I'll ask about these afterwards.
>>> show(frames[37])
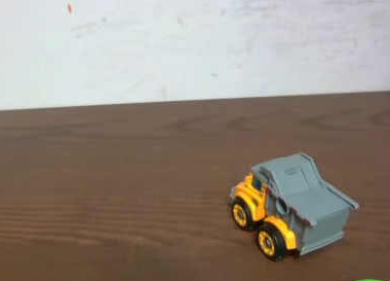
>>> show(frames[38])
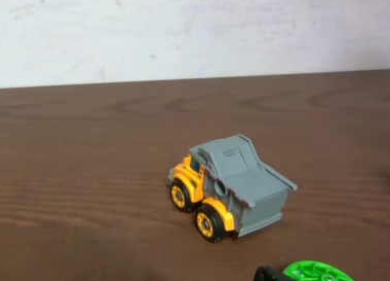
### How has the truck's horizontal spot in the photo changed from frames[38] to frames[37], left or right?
right

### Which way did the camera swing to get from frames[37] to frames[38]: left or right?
right

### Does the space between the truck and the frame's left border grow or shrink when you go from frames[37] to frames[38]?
shrink

